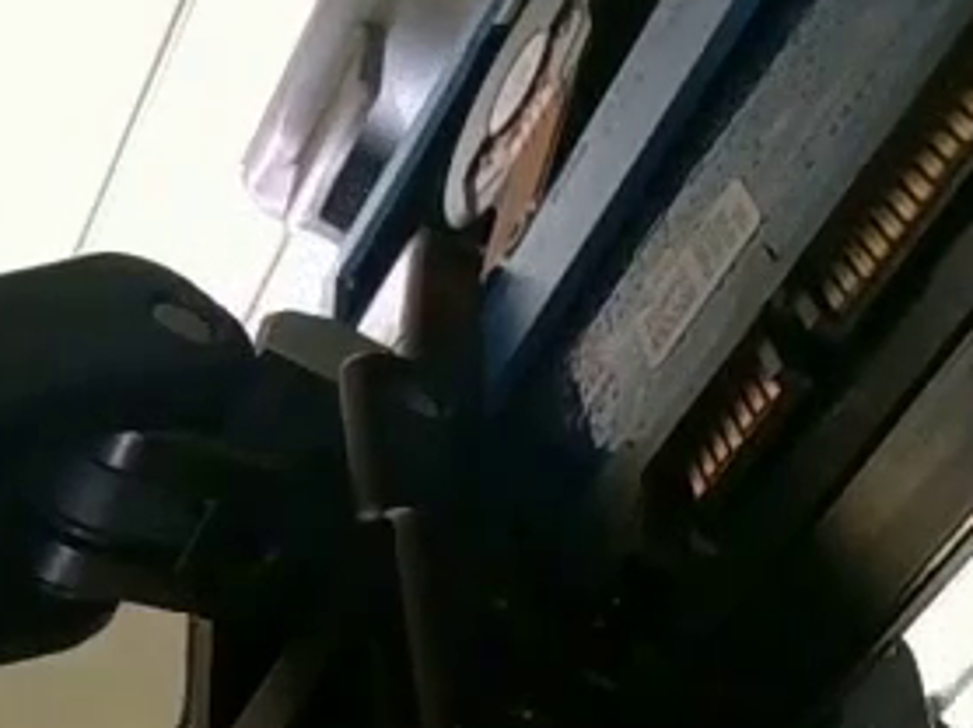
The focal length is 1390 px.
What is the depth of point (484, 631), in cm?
9.2
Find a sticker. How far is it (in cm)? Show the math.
Pixel: (722, 236)
Endpoints: (640, 347), (748, 196)
Span in the image = √((748 - 640)² + (347 - 196)²) = 186 px
True span ≈ 1.6 cm
Depth = focal length · true span / span in the image = 1390 · 1.6 / 186 = 12.0 cm
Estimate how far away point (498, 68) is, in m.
0.181
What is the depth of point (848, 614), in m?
0.102
